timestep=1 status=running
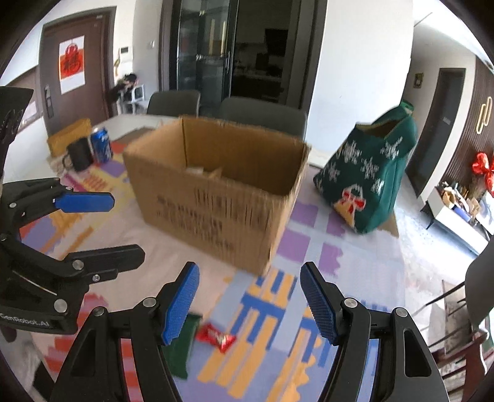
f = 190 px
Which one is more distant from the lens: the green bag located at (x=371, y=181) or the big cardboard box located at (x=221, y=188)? the green bag
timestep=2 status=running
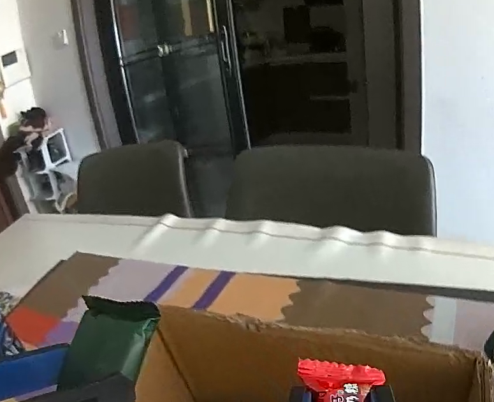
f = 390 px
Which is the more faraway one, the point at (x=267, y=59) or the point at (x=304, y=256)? the point at (x=267, y=59)
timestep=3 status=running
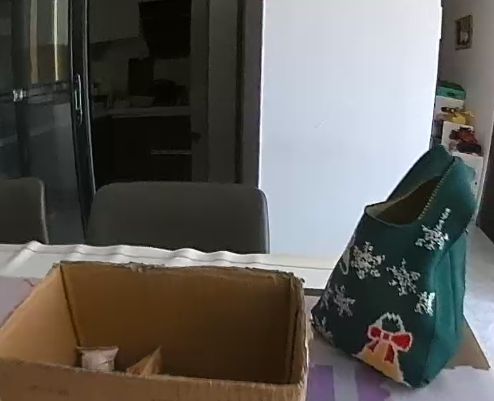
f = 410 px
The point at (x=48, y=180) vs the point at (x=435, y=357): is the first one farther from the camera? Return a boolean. true
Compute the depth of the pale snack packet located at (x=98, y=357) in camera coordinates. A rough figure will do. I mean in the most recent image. 0.37 m
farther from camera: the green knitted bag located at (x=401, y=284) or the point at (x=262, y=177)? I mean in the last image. the point at (x=262, y=177)
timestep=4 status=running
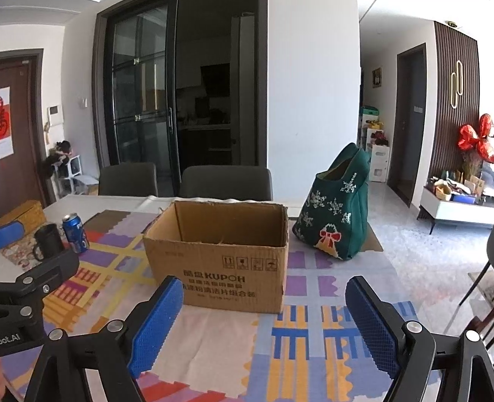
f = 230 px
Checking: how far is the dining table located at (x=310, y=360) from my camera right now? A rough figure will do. 0.28 m
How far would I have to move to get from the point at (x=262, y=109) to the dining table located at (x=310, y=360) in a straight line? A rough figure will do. 1.41 m
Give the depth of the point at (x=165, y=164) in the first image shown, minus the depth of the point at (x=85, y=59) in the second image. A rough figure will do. -1.59 m
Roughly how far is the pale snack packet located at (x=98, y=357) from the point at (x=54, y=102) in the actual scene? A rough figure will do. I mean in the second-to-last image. 1.58 m
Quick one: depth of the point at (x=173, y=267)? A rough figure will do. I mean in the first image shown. 0.26 m
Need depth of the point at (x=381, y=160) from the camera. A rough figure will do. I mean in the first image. 0.26 m
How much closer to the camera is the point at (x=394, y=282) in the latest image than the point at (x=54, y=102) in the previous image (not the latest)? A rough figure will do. 1.25 m
